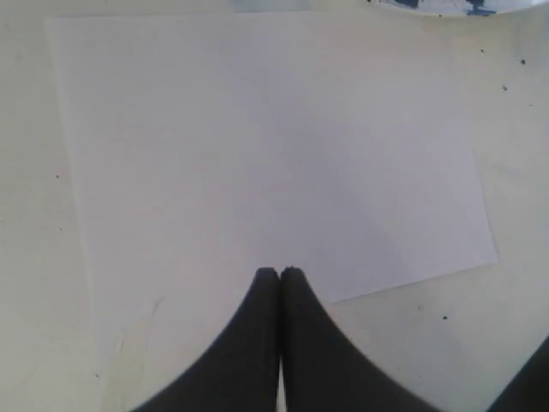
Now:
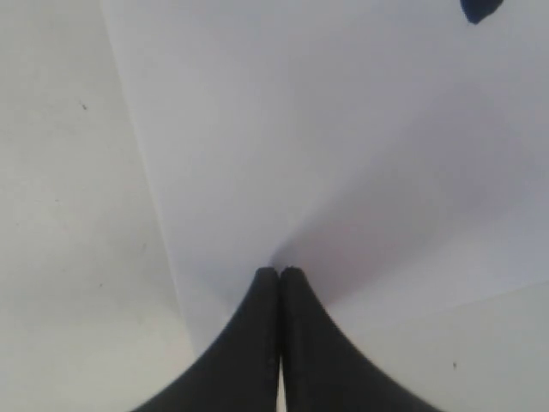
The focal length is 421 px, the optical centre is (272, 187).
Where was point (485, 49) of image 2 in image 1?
[247, 207]
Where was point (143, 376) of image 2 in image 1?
[77, 359]
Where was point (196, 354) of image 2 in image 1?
[105, 349]
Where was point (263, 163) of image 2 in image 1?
[145, 255]
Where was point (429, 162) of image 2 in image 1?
[224, 256]
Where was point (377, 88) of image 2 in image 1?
[198, 223]
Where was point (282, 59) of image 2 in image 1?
[156, 210]
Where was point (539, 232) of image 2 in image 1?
hidden
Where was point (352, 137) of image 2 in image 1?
[187, 244]
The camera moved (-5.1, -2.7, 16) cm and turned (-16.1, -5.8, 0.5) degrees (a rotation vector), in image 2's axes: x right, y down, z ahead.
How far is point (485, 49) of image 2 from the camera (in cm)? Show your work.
Match in image 1: (247, 207)
Lens distortion: small
Without the rotation = (247, 207) rotated by (16.1, 5.8, -0.5) degrees = (289, 87)
Parallax in x = 289 - 485 = -196 px
Pixels from centre = 289 - 272 = 17 px
Depth = (focal length * move right - pixels from centre * move ahead) / parallax = (421 * (-5.1) - 17 * 16) / (-196) = (-2147.1 - 272) / (-196) = -2419.1 / (-196) = 12.3 cm
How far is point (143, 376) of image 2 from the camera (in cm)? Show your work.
Match in image 1: (77, 359)
Lens distortion: small
Without the rotation = (77, 359) rotated by (16.1, 5.8, -0.5) degrees = (139, 230)
Parallax in y = 230 - 376 = -146 px
Pixels from centre = 230 - 187 = 43 px
Depth = (focal length * move down - pixels from centre * move ahead) / parallax = (421 * (-2.7) - 43 * 16) / (-146) = (-1136.7 - 688) / (-146) = -1824.7 / (-146) = 12.5 cm
